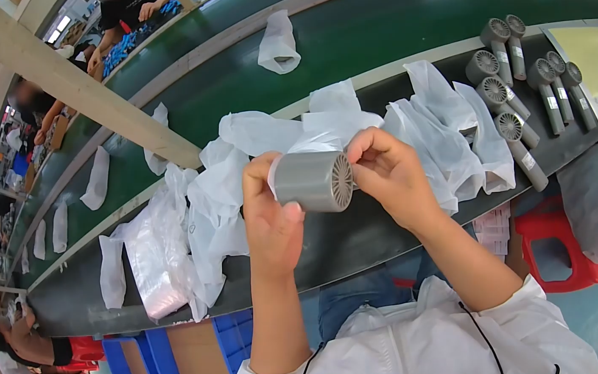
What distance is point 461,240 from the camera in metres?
0.25

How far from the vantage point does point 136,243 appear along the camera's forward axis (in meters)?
0.50

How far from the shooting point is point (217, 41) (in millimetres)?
636

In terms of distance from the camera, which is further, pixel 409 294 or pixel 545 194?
pixel 545 194

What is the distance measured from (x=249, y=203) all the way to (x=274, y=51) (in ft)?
1.25

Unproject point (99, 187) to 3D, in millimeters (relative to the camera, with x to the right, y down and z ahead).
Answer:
(-606, -2, 620)

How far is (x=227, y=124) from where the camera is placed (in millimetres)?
492

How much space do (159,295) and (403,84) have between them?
64.3 cm

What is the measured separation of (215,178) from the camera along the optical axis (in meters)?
0.46

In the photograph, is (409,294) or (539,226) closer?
(409,294)

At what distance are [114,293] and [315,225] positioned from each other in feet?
1.79

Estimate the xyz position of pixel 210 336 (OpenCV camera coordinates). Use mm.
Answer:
(-418, 675, 1001)

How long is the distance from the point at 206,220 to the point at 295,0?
2.018 feet

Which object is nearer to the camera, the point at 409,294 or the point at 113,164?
the point at 409,294

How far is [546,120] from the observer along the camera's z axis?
340 millimetres

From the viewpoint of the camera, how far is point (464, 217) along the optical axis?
0.37m

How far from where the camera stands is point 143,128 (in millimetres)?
359

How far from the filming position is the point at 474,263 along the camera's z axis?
247 mm

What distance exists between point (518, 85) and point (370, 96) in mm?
333

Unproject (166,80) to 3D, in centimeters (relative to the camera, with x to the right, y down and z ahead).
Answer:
(-41.2, -32.2, 68.0)

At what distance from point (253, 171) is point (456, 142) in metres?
0.29
